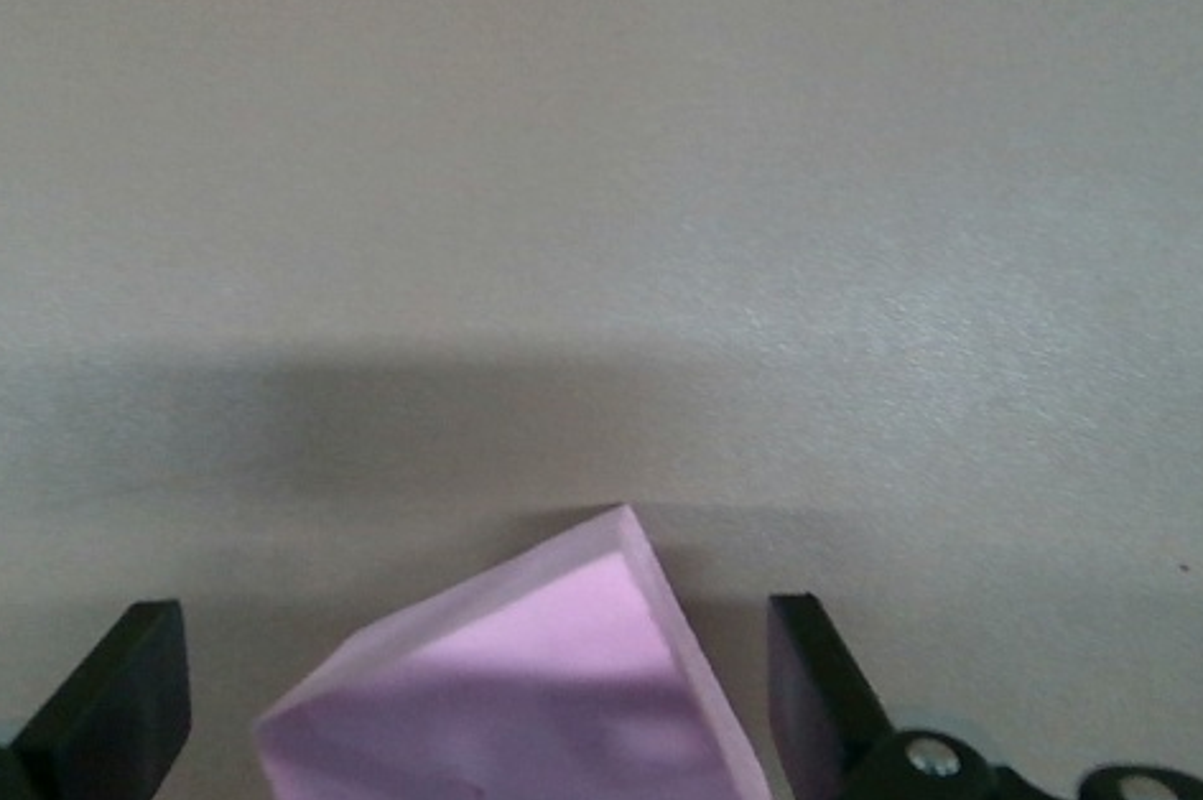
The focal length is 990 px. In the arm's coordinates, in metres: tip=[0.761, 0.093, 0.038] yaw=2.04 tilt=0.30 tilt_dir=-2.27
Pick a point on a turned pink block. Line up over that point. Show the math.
Turned pink block: pixel (516, 737)
Spot straight below the gripper: (479, 612)
Error right in the picture ≈ 0.008 m
Error up in the picture ≈ -0.015 m
Picture right, in the arm's axes = (cos(yaw), sin(yaw)) = (cos(2.04), sin(2.04)) = (-0.452, 0.892)
Picture up, in the arm's axes = (-sin(yaw), cos(yaw)) = (-0.892, -0.452)
Move = error right * picture right + error up * picture up = 0.008 * (-0.452, 0.892) + (-0.015) * (-0.892, -0.452) = (0.010, 0.014) m
Goal = tip + move = (0.761, 0.093) + (0.010, 0.014) = (0.771, 0.107) m
Length of the move = sqrt(0.010^2 + 0.014^2) = 0.017 m
Already lined up (within 0.02 m)? 0.017 < 0.02, so yes
